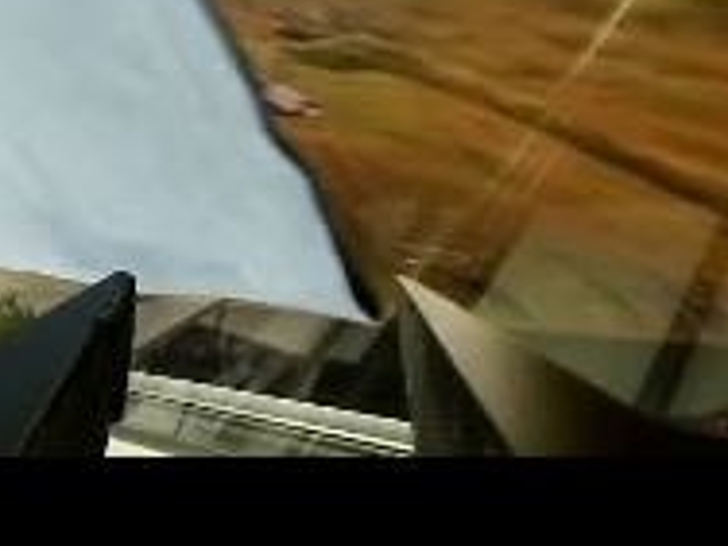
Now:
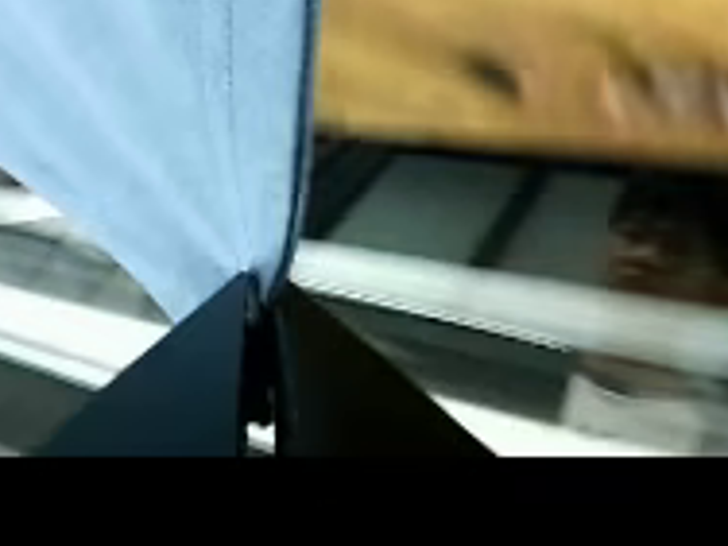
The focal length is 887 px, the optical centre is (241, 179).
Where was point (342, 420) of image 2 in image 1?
on the gripper
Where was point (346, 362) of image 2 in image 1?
on the gripper
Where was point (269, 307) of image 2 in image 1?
on the gripper
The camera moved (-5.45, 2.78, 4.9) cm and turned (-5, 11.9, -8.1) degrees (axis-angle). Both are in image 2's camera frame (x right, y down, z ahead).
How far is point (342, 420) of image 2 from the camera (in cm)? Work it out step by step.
Match in image 1: it moves with the camera, so can't triangulate
Depth ≈ 10.7 cm
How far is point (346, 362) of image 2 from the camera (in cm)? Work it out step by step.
Match in image 1: it moves with the camera, so can't triangulate
Depth ≈ 12.4 cm
